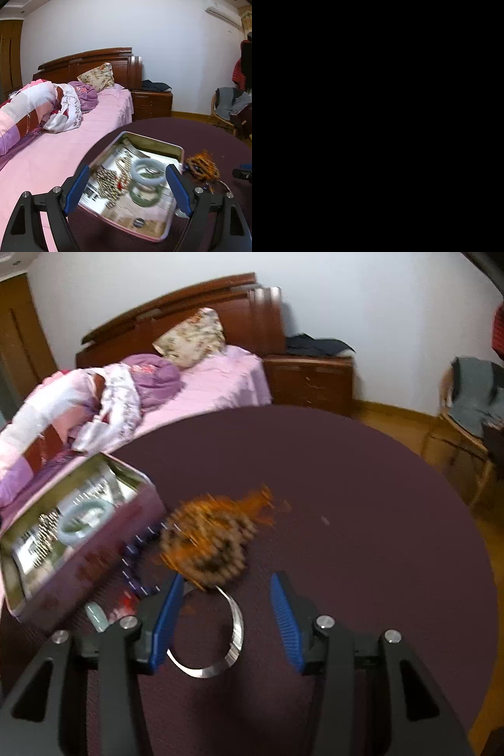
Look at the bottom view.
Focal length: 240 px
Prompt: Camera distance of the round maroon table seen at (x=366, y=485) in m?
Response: I'd estimate 0.235 meters.

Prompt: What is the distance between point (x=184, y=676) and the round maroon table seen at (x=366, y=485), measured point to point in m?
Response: Roughly 0.244 meters in a straight line.

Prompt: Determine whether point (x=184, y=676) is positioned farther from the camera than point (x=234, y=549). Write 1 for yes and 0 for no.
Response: 0

